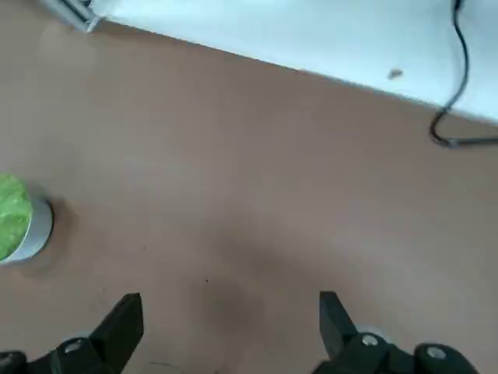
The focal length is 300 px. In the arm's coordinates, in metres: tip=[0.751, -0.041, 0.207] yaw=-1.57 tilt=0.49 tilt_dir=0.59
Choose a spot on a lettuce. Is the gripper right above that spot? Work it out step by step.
Lettuce: at (10, 225)
Spot straight below the gripper: (295, 284)
Gap right in the image ≈ -0.398 m
Gap up in the image ≈ 0.081 m
Image right, in the arm's axes = (cos(yaw), sin(yaw)) = (cos(-1.57), sin(-1.57)) = (0.001, -1.000)
Image up, in the arm's axes = (-sin(yaw), cos(yaw)) = (1.000, 0.001)
Move = gap right × image right + gap up × image up = -0.398 × (0.001, -1.000) + 0.081 × (1.000, 0.001) = (0.081, 0.398) m
Target = tip + move = (0.751, -0.041) + (0.081, 0.398) = (0.832, 0.357) m
Length of the move = √(0.081² + 0.398²) = 0.406 m
Lined up (within 0.02 m)? 0.406 ≥ 0.02, so no
